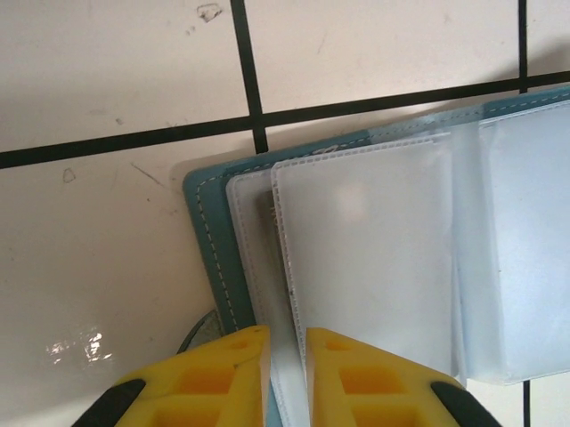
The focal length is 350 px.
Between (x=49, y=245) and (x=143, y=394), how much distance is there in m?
0.06

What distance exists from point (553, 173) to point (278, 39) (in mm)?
98

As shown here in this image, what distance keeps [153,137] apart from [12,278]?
0.05 metres

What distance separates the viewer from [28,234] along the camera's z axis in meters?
0.09

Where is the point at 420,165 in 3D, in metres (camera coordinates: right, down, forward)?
(0.041, -0.015, 0.104)

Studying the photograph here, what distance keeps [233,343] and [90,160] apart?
0.06 metres

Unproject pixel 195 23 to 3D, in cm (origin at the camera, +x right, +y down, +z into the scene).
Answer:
(-2.3, -5.1, 9.3)

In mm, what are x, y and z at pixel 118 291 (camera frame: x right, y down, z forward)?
(-46, 21, 99)

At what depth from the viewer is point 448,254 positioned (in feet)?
0.37

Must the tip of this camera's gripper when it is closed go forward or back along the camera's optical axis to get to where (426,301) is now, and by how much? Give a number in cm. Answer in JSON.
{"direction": "forward", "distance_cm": 1.9}

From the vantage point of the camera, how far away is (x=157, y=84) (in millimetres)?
93

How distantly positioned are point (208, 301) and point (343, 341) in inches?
1.76

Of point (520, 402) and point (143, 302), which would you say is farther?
point (520, 402)

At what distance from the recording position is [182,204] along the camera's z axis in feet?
0.33

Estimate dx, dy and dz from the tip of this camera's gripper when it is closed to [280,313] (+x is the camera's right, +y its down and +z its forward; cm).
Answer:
(-0.2, -0.4, 1.4)

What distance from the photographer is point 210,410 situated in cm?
5.7

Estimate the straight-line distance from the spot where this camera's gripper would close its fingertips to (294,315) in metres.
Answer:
0.01

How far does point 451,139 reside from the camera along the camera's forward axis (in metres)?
0.11

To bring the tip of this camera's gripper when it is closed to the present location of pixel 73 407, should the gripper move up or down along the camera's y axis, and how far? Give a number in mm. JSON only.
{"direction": "down", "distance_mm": 21}

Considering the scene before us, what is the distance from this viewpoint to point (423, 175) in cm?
10.5

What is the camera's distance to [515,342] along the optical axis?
126mm

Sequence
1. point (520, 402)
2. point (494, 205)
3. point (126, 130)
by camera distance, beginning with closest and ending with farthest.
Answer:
point (126, 130) → point (494, 205) → point (520, 402)

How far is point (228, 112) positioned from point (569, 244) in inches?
4.80

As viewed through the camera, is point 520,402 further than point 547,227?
Yes

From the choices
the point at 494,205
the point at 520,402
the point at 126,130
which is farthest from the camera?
the point at 520,402

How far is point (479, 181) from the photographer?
0.11m
